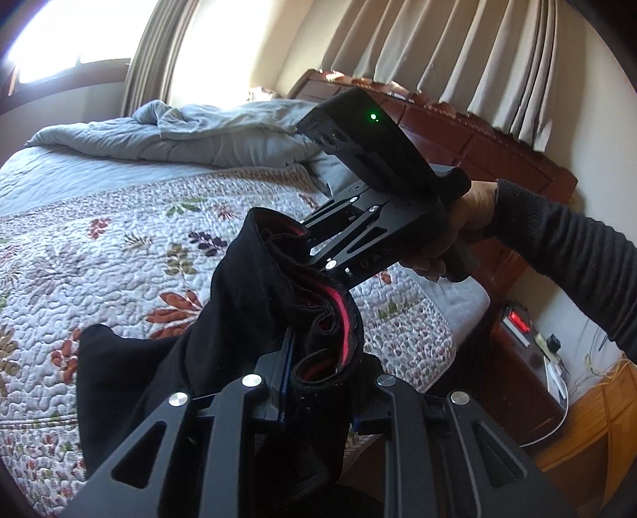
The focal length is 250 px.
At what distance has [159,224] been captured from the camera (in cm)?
45.3

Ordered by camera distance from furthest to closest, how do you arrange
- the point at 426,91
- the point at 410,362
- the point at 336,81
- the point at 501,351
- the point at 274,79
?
the point at 274,79, the point at 336,81, the point at 426,91, the point at 501,351, the point at 410,362

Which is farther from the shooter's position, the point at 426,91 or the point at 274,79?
the point at 274,79

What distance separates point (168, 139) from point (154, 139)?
6.8cm

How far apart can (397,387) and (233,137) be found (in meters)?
0.893

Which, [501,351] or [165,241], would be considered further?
[501,351]

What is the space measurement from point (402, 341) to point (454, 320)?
21.4 centimetres

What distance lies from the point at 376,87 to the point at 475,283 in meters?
1.143

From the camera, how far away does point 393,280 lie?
0.548 metres

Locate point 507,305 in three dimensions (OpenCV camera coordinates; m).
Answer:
(0.728, 0.131, 0.722)

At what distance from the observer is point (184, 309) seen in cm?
32.0

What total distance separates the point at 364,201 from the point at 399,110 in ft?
3.764

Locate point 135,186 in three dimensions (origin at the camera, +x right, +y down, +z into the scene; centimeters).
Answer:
(-55.1, -25.5, 55.5)

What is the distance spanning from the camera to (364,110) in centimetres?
11.4

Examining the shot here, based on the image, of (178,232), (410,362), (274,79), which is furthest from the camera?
(274,79)

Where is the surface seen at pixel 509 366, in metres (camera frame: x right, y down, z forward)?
(0.608, 0.303, 0.551)

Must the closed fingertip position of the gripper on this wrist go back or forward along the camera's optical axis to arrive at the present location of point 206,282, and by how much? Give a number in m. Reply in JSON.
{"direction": "forward", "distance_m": 0.244}

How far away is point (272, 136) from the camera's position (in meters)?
0.757

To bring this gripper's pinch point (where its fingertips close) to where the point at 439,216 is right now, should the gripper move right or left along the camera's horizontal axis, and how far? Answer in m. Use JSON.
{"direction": "right", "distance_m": 0.075}

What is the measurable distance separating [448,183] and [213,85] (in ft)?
7.101

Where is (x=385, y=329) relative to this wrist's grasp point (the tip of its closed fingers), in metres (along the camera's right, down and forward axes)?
(0.127, 0.074, 0.305)

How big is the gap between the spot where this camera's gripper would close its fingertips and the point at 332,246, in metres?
0.057

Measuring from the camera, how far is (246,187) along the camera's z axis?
69.9cm

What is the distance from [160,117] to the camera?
0.785 metres

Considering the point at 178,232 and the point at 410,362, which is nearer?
the point at 410,362

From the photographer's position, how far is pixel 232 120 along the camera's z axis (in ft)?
2.378

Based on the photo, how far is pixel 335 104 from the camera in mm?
111
